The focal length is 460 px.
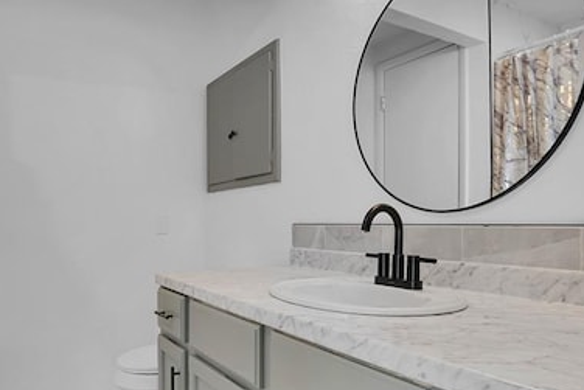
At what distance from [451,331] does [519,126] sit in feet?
2.17

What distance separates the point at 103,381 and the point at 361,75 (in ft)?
6.61

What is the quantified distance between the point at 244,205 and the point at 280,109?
0.54 m

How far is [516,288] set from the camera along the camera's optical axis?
120cm

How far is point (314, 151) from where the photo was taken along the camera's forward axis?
1.95 metres

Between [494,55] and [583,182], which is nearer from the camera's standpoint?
[583,182]

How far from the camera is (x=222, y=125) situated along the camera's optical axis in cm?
257

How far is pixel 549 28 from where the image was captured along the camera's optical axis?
48.1 inches

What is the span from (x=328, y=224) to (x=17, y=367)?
5.65 feet

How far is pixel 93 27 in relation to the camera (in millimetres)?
2439

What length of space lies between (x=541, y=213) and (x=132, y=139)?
203 centimetres

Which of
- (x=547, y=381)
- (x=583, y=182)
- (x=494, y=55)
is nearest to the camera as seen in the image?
(x=547, y=381)

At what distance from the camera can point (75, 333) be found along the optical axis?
2.26m

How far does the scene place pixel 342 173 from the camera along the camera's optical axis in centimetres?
181

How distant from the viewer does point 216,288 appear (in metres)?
1.30

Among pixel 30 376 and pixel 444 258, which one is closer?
pixel 444 258

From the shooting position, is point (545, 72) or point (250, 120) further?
point (250, 120)

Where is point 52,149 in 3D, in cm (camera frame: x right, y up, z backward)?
(-125, 23, -226)

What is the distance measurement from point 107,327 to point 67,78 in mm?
1350

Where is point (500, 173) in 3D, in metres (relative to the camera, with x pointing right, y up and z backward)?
(0.54, 0.05, -1.29)

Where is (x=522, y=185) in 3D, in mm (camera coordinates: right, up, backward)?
(570, 15, -1245)

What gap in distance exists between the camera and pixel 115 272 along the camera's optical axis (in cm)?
241

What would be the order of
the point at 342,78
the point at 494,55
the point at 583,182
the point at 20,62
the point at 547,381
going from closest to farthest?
the point at 547,381 < the point at 583,182 < the point at 494,55 < the point at 342,78 < the point at 20,62
